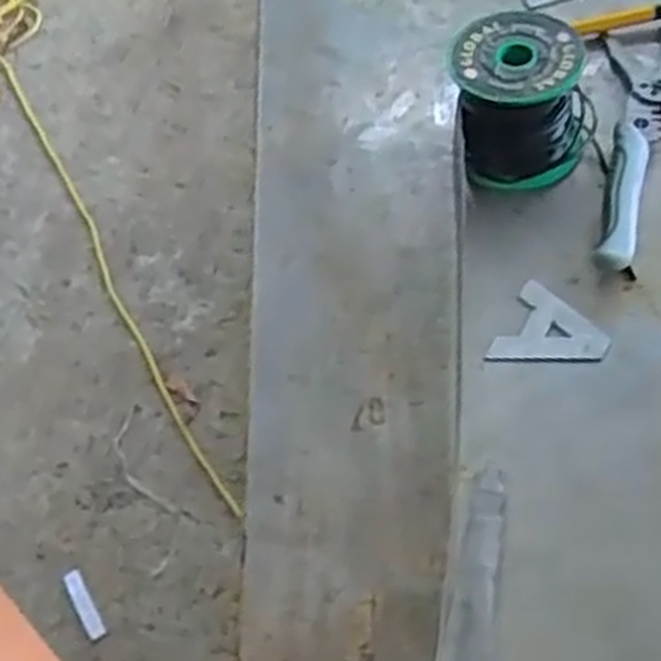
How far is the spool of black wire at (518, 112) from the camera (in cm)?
53.4
